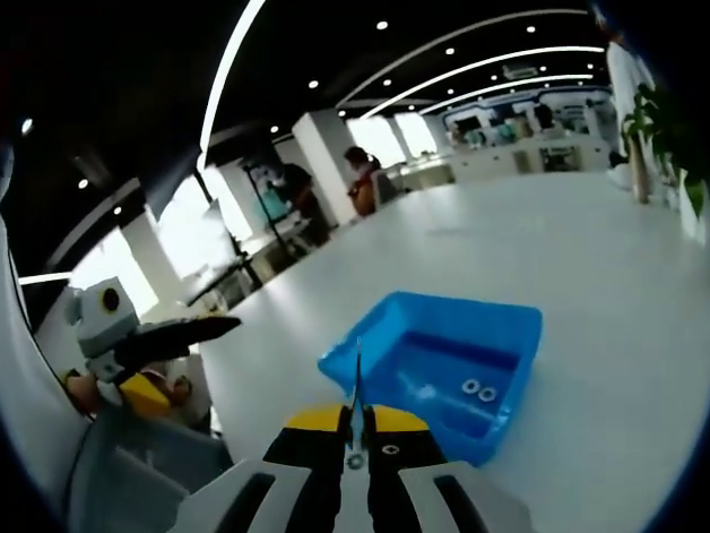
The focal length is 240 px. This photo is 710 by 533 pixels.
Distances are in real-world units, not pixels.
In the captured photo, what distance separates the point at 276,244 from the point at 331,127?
258.3 cm

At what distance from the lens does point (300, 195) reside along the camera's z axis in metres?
2.407

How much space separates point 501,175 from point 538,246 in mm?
2238

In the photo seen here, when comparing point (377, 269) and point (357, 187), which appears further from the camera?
point (357, 187)

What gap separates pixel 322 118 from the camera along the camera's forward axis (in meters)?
3.416

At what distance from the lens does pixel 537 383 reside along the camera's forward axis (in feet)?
0.463

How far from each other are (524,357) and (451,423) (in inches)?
3.11

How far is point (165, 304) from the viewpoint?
3087 mm

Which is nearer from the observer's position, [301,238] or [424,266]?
[424,266]

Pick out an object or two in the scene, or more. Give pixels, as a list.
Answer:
- tweezers [355,380]

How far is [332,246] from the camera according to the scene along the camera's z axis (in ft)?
2.772

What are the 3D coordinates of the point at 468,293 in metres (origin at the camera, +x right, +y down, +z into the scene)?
(0.154, 0.035, 0.297)

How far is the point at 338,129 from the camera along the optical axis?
358.1 centimetres

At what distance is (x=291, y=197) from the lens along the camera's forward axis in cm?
229.9

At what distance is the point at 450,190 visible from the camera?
3.017 feet

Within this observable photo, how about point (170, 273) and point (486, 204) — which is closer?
point (486, 204)

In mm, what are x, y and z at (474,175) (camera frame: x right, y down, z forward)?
(1271, -995, 2226)

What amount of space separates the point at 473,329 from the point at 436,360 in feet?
0.159
